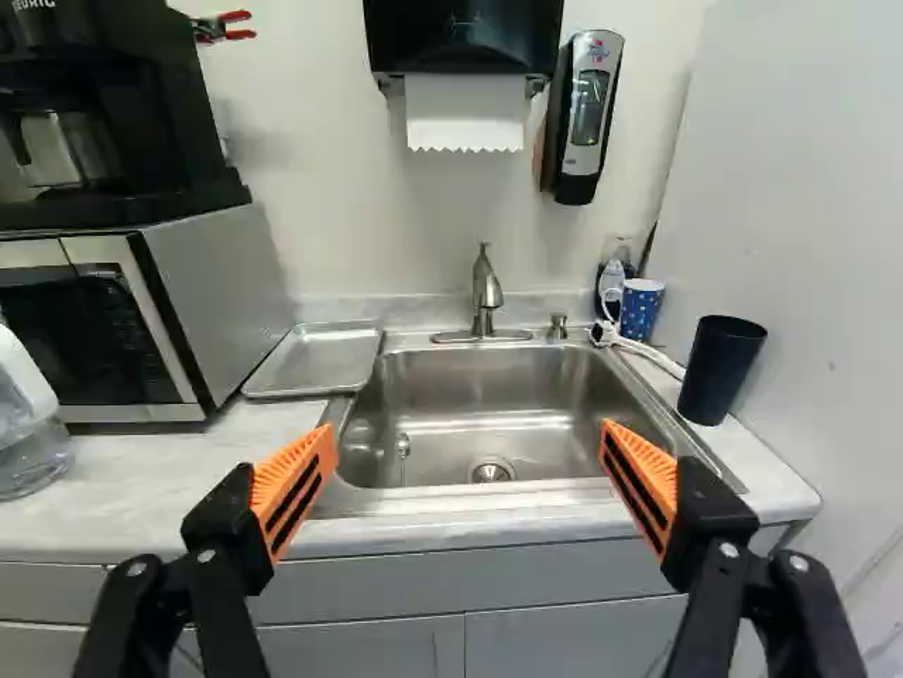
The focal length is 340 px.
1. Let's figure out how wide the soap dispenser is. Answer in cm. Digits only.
13.0
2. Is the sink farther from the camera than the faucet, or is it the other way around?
sink
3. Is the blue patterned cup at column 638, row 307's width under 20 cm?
Yes.
